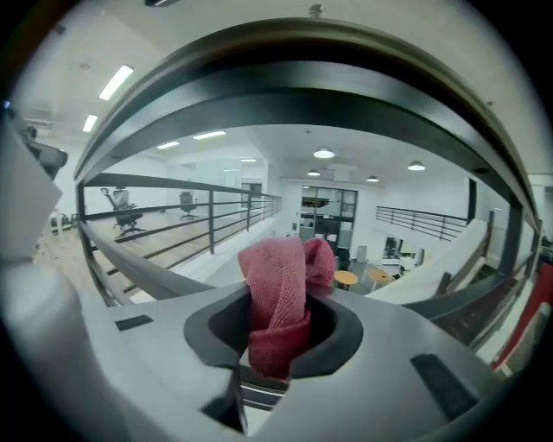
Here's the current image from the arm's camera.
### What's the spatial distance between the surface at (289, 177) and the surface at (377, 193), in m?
About 5.74 m.

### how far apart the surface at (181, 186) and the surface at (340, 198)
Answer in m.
About 8.57 m.

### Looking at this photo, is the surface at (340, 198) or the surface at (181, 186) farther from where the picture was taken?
The surface at (340, 198).

